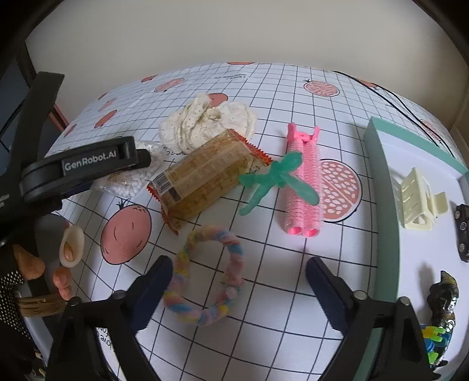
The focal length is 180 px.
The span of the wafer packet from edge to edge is 4.4 centimetres.
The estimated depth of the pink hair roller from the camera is 11.2 centimetres.
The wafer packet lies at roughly 13.4 centimetres from the camera.
